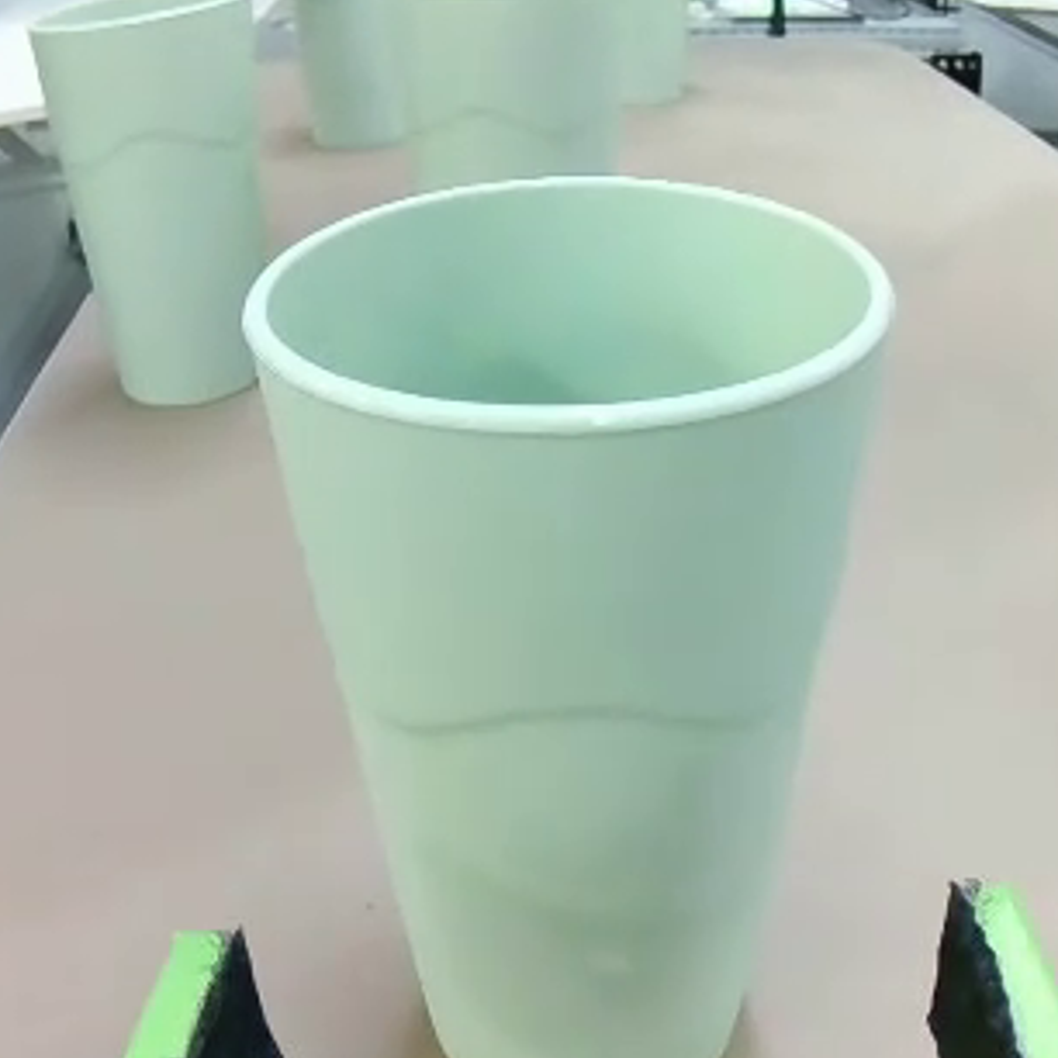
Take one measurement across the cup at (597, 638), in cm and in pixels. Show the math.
True span ~ 7.0 cm
Edges: (348, 700), (838, 580)
Apparent span = sqrt((838 - 348)**2 + (700 - 580)**2) = 504 px
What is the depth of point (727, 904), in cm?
19.8
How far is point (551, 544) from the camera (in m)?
0.140
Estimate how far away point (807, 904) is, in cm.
27.7
